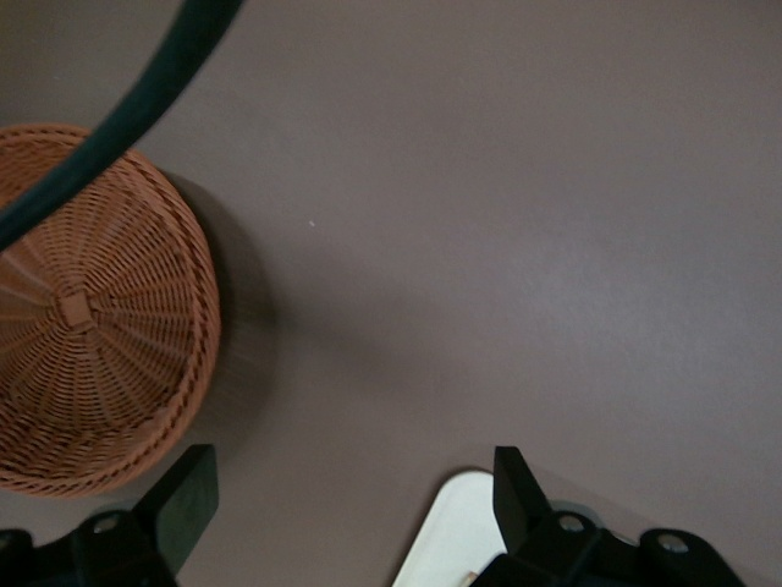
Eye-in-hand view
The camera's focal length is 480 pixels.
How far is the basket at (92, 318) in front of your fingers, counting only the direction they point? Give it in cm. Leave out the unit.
24.3
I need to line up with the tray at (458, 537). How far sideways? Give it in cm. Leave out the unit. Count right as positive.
+6.6
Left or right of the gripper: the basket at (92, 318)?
left
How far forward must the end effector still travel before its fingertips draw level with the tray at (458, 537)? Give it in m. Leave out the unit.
0.197
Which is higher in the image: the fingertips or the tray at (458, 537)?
the fingertips
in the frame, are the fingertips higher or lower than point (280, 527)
higher
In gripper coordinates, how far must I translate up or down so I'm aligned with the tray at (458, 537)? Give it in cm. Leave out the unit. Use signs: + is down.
+17.8
